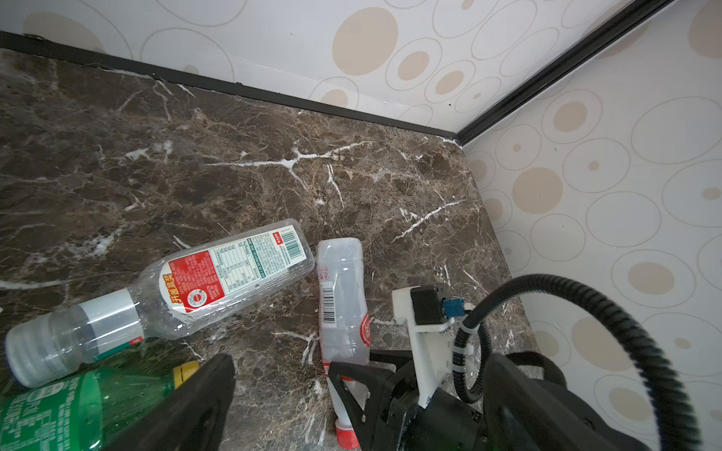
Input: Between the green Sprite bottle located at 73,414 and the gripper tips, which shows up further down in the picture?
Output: the green Sprite bottle located at 73,414
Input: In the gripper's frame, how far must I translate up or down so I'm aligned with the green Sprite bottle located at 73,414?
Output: 7.1 cm down
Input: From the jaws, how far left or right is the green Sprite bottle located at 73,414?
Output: 16.7 cm to the left
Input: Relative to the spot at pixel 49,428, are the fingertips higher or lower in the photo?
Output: higher
